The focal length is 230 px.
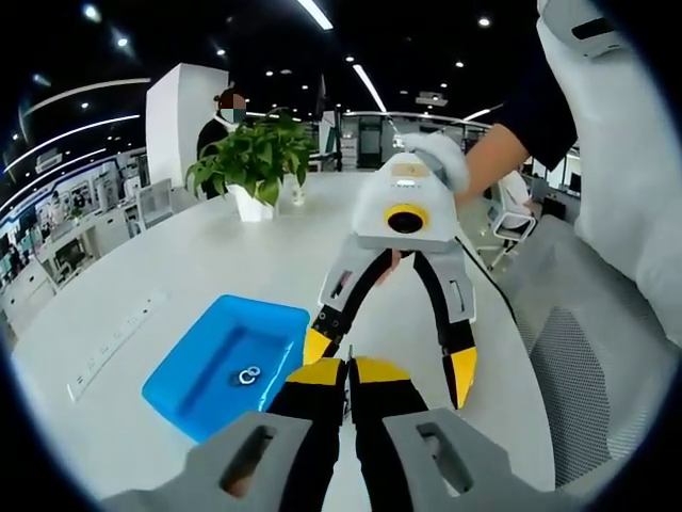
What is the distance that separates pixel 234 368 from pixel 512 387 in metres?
0.31

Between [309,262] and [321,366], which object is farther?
[309,262]

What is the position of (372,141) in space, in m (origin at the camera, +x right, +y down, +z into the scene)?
(0.670, -2.879, 5.068)

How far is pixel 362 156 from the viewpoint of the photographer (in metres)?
5.28

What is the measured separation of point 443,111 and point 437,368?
6276 millimetres

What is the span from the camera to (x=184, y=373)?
6.61 inches

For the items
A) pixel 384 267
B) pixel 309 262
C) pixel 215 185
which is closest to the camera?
pixel 384 267

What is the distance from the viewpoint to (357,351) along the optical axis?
9.52 inches

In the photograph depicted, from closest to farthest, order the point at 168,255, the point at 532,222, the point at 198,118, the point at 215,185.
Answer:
the point at 168,255, the point at 215,185, the point at 532,222, the point at 198,118

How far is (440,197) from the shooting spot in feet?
0.41

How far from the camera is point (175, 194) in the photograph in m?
2.15

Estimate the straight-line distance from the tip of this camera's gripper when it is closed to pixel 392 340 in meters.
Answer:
0.15

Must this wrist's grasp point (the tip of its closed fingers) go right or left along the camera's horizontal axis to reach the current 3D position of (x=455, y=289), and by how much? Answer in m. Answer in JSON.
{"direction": "right", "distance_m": 0.079}

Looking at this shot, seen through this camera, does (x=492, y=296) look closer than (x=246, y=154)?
Yes

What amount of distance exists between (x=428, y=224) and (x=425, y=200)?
19mm

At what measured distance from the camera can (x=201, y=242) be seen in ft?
1.73

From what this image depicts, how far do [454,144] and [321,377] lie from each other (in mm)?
161

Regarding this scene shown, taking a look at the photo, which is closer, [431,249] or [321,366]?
[321,366]

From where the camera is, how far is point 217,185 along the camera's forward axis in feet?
1.79

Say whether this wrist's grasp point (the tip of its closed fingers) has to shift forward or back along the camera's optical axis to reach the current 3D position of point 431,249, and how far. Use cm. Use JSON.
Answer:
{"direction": "forward", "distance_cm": 4.6}

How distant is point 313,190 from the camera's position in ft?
3.43

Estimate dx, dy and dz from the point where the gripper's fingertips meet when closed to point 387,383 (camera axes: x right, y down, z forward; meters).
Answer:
(0.013, -0.008, -0.036)

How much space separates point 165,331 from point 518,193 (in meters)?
2.15

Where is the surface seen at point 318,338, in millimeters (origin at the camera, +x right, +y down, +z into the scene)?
(-21, 63, 164)

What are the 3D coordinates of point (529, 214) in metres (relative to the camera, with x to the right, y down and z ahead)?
(1.499, -0.343, 1.364)

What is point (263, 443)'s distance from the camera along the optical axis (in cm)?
4.5

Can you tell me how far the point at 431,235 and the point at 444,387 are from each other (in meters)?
0.16
